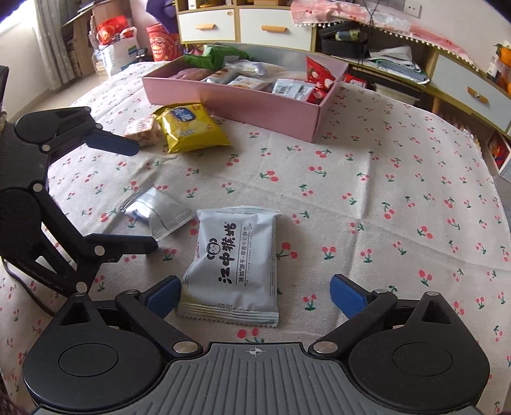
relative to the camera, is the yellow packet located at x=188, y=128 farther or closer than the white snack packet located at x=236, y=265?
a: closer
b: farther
b
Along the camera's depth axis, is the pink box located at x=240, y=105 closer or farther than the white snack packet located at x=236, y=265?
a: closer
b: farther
b
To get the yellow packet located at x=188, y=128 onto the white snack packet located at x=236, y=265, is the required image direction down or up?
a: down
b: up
a
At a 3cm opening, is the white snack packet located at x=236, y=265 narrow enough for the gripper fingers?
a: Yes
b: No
b
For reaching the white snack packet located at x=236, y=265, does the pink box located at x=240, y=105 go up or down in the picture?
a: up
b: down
b
